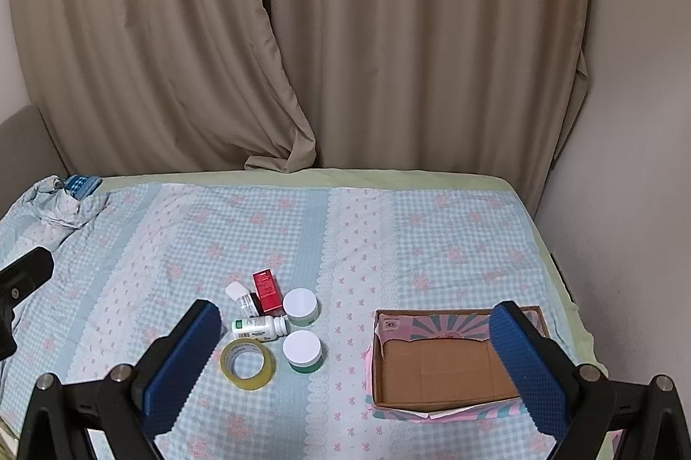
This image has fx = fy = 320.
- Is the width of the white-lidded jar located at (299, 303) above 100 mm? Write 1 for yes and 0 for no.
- 0
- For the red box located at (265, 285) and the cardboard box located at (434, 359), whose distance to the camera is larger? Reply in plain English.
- The red box, by depth.
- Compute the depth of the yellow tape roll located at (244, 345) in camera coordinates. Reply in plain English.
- Maybe 536 mm.
